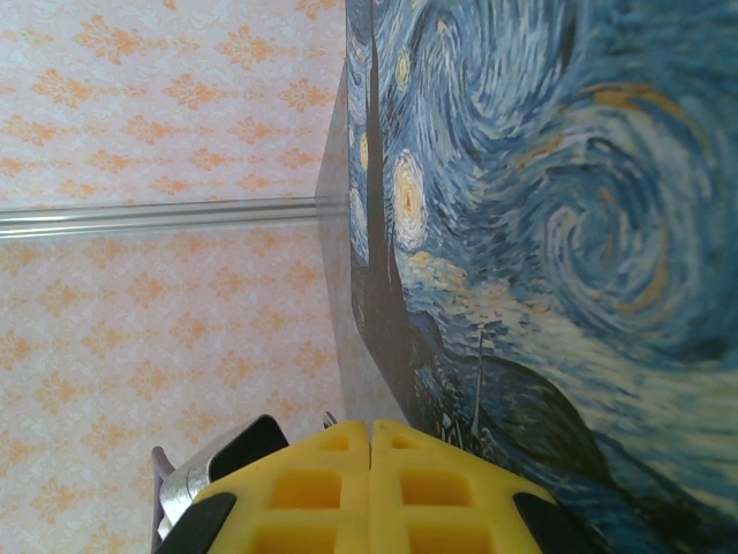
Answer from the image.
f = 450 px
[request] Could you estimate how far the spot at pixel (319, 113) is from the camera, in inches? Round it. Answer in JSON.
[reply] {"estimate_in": 22}
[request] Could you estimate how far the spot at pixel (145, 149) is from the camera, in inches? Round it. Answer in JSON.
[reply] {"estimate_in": 23}
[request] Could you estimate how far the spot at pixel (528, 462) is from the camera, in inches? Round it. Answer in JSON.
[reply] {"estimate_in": 3}
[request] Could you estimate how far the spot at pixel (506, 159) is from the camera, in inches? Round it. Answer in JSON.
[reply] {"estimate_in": 3}
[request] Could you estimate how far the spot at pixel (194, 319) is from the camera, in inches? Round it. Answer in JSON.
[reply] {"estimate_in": 28}
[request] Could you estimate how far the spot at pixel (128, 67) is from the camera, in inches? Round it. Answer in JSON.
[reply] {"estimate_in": 18}
